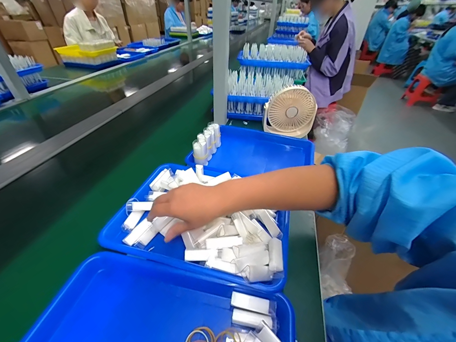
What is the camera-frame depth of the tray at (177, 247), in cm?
42.0
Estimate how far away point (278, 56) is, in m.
0.921
